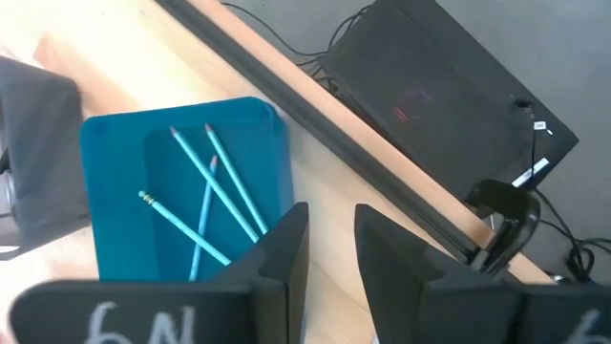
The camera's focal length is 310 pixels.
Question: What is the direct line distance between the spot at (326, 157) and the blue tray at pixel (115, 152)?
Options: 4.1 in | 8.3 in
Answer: 8.3 in

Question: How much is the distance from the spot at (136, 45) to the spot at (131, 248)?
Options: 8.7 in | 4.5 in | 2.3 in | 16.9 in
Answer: 8.7 in

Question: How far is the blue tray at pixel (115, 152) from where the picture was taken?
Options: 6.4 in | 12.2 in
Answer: 12.2 in

